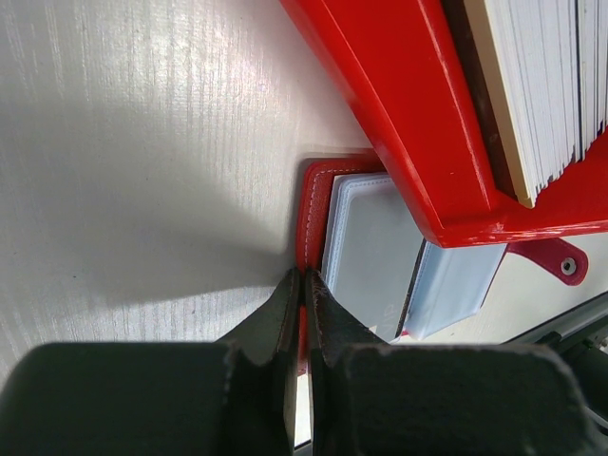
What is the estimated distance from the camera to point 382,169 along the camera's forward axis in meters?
0.14

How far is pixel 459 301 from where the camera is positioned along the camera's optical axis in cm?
20.9

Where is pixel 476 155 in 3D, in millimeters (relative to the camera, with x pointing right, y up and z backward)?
(49, 22, -109)

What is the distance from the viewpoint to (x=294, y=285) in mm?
120

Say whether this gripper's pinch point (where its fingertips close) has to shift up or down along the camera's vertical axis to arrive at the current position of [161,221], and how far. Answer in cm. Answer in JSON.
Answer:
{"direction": "up", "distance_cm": 1.9}

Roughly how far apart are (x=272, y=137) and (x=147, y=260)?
0.06m

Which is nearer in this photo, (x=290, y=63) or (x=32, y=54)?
(x=32, y=54)

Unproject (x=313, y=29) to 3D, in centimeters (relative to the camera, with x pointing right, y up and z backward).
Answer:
(0.0, 4.7, -8.6)

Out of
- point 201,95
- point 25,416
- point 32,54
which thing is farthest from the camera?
point 201,95

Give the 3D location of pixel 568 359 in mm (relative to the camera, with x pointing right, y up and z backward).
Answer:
(285, -145, -404)

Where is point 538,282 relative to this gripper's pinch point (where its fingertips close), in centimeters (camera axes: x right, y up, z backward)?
(18.5, -2.6, -14.6)

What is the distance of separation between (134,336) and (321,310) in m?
0.07

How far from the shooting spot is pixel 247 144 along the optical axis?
11.3 cm

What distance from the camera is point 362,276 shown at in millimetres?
159

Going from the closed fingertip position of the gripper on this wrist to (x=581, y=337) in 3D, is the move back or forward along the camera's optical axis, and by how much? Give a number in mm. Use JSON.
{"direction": "forward", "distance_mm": 259}

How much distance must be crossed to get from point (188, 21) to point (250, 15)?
0.02 metres

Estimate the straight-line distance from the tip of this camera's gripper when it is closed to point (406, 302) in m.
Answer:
0.07

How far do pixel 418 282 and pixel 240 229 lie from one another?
10.3 cm

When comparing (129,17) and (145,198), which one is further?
(145,198)

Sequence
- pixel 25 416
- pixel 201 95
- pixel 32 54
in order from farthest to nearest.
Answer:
pixel 201 95
pixel 32 54
pixel 25 416

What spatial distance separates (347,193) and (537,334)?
0.33m

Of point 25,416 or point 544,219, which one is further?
point 544,219

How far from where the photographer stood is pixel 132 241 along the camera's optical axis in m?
0.11

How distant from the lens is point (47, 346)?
31mm

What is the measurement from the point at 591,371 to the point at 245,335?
1.531 ft

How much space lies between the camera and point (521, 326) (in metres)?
0.32

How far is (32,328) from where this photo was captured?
0.11m
